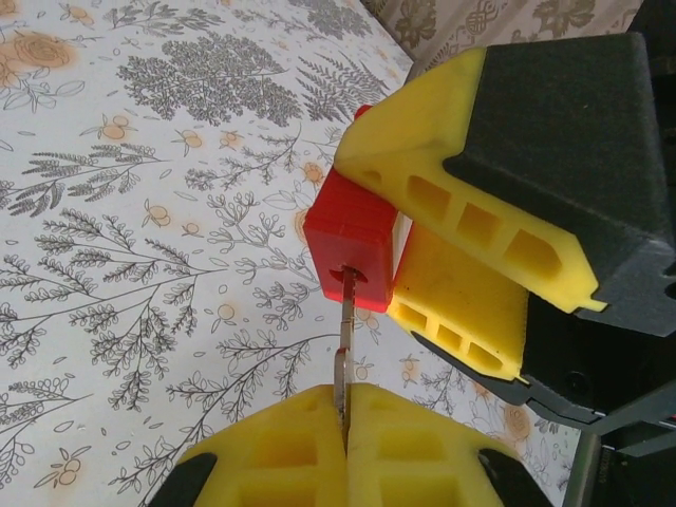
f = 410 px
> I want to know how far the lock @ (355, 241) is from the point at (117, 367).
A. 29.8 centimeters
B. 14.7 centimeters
B
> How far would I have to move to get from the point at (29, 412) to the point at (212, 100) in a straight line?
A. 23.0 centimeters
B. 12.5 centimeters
A
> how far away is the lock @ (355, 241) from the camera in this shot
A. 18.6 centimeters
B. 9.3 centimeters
B
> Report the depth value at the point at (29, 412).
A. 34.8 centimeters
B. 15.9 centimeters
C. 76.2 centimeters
B
